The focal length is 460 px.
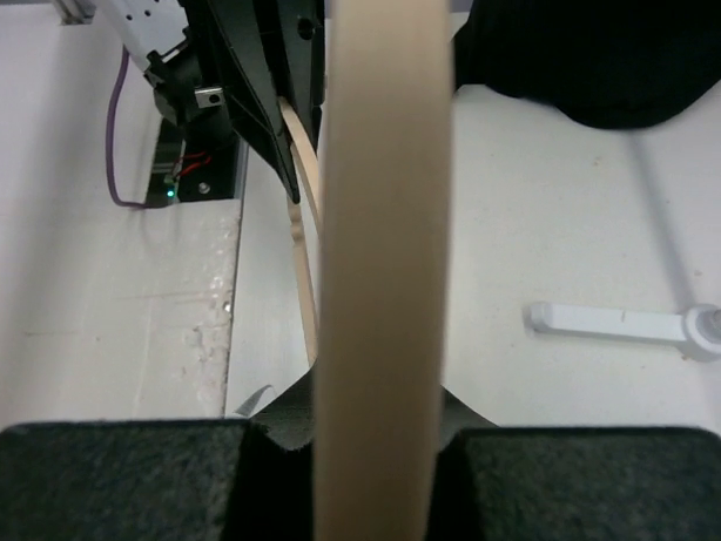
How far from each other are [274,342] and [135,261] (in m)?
0.204

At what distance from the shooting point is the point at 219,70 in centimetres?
24.8

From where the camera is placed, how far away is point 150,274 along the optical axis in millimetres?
552

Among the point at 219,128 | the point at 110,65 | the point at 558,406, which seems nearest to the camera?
the point at 558,406

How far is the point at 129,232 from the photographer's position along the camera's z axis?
0.579 meters

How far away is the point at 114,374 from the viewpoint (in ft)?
1.644

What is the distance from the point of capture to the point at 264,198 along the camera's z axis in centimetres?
59.3

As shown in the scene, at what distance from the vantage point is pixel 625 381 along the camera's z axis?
0.471m

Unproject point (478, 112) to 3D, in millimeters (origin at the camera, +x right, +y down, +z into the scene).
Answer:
(164, -220, 638)

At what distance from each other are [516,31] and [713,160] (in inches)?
12.10

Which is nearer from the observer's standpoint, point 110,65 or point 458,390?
point 458,390

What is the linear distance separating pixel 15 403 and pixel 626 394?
0.644 metres

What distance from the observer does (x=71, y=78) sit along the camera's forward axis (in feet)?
2.296

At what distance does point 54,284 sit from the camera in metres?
0.554

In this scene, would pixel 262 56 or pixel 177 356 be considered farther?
pixel 177 356

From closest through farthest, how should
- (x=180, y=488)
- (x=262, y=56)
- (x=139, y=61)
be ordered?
(x=180, y=488)
(x=262, y=56)
(x=139, y=61)

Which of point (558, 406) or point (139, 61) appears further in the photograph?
point (139, 61)

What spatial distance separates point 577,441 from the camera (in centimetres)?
3.3

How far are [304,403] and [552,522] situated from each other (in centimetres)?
6.7

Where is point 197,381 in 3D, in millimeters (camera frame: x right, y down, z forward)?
(-173, 119, 493)

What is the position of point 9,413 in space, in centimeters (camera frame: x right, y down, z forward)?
(-36.9, 15.1, 48.9)

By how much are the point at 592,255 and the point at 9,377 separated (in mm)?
670

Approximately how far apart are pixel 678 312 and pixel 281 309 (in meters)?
0.446
